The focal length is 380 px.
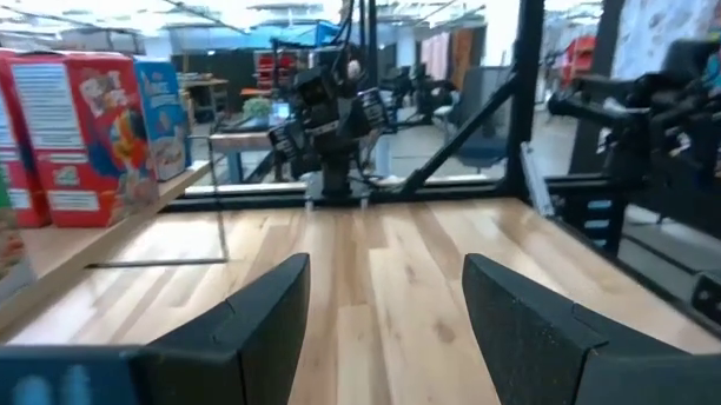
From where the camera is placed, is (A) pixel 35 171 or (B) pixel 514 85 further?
(B) pixel 514 85

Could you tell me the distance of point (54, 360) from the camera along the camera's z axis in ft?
0.113

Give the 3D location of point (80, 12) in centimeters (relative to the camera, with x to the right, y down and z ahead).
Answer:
(-260.8, -177.2, 350.2)

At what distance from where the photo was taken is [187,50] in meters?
3.865

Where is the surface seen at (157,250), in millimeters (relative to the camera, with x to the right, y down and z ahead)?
(-317, 74, 588)

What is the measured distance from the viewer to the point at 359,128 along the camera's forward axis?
0.566 m

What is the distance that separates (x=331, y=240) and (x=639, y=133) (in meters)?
0.657

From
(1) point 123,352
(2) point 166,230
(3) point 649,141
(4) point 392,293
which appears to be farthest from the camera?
(3) point 649,141

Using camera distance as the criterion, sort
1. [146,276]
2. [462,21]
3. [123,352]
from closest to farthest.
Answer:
1. [123,352]
2. [146,276]
3. [462,21]

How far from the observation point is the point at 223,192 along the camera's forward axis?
2.630 feet

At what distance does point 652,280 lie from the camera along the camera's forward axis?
460 millimetres

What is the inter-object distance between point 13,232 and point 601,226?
923mm

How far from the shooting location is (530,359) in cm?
7.3

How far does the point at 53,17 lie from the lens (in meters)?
3.422

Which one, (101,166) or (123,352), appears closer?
(123,352)

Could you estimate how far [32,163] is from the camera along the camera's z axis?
0.268 meters

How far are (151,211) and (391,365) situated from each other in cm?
25.6

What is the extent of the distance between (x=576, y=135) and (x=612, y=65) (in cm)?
61.6

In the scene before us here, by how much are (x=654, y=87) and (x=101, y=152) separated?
890mm

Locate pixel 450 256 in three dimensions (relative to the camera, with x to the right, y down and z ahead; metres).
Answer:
(0.128, 0.076, 0.543)

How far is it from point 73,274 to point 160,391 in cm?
25.6

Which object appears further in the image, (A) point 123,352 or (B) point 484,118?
(B) point 484,118

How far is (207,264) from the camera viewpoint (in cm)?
53.7
